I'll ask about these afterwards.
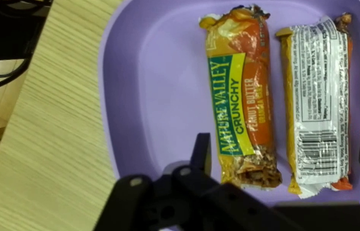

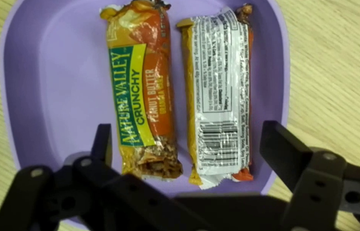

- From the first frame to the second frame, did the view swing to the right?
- Yes.
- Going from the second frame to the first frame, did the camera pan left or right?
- Left.
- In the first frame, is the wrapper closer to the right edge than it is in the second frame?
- Yes.
